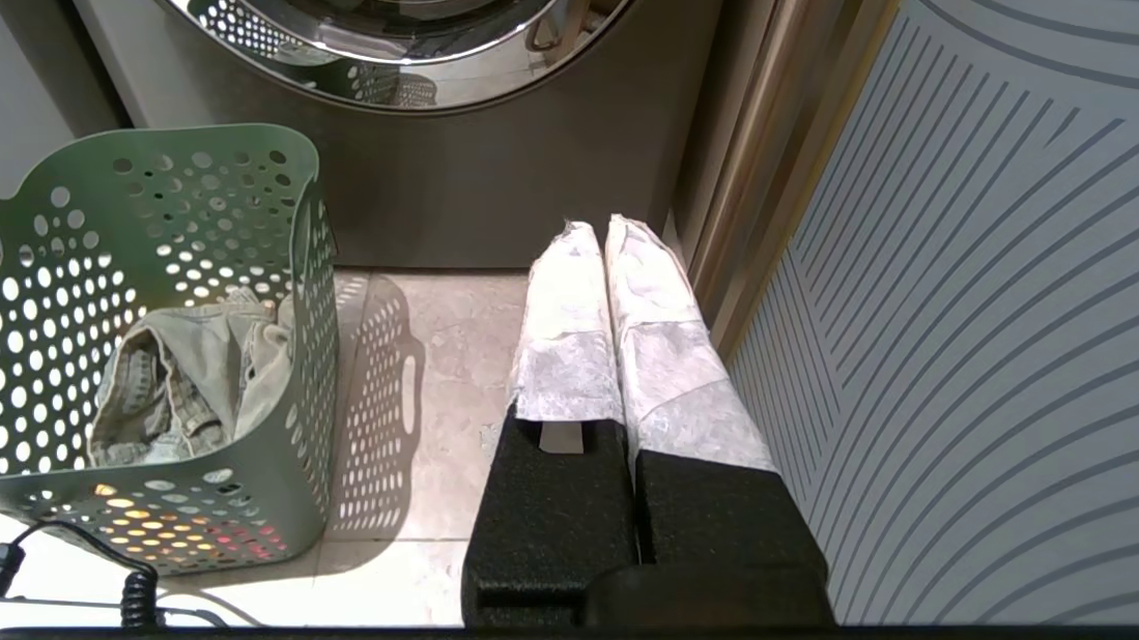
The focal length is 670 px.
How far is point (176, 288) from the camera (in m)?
0.784
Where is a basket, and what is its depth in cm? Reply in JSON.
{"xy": [193, 195], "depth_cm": 71.9}
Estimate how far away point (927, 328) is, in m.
0.346
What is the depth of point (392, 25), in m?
0.609
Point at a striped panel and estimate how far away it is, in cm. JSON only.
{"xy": [1022, 257], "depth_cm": 28.6}
